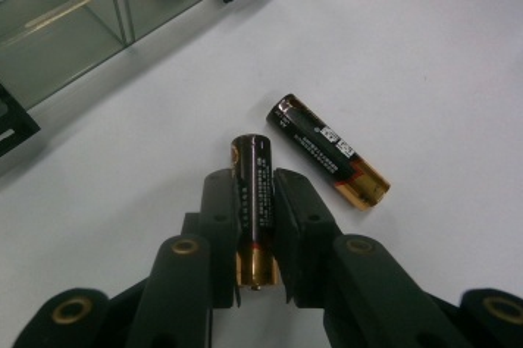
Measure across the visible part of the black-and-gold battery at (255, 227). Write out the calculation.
True span: about 4.2 cm
Endpoints: (251, 135), (258, 287)
Span in pixels = sqrt((258 - 251)^2 + (287 - 135)^2) = 152 px
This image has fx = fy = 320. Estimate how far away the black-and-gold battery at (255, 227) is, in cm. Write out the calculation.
Distance = focal length * true span / span in pixels = 320 * 4.2 / 152 = 8.8 cm
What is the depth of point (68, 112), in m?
0.118
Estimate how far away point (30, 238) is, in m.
0.104
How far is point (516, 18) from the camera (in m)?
0.168
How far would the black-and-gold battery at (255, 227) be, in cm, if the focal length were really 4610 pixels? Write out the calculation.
Distance = focal length * true span / span in pixels = 4610 * 4.2 / 152 = 127.4 cm
